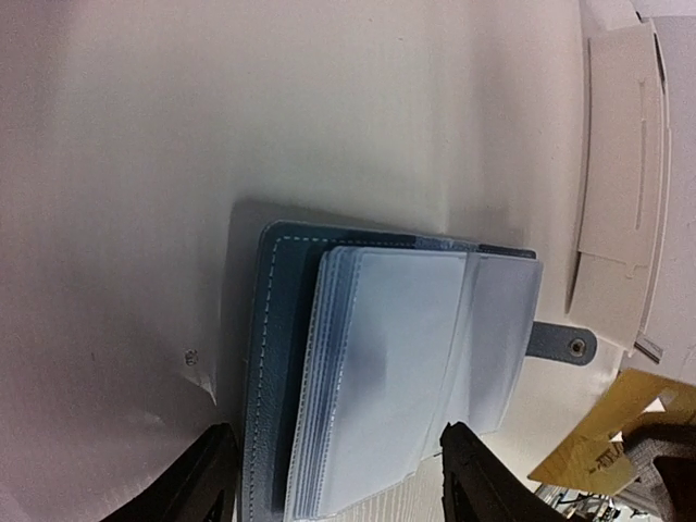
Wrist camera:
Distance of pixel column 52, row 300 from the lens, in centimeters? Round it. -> 7 centimeters, roughly.
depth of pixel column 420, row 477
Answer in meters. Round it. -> Somewhere near 0.17 meters.
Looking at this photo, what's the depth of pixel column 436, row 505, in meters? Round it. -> The depth is 0.19 meters.
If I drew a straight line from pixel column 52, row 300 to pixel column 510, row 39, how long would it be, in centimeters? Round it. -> Just about 21 centimeters.
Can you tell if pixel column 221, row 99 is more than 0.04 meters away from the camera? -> Yes.
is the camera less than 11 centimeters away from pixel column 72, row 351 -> Yes.
